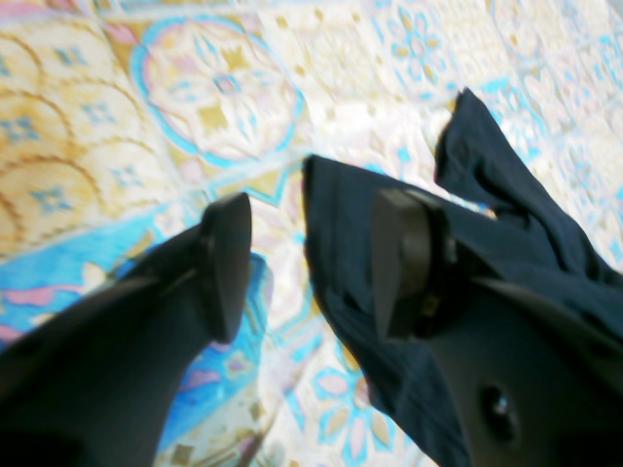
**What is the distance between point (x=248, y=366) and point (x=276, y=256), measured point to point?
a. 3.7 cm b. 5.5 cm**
b

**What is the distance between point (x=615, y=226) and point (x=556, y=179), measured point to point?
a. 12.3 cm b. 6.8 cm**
a

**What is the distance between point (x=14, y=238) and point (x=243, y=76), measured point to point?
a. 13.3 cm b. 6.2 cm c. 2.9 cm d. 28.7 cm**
a

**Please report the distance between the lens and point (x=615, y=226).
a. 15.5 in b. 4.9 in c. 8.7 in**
a

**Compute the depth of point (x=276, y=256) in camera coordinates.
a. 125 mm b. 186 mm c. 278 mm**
b

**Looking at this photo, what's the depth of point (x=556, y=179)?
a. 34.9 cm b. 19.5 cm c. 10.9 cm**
a

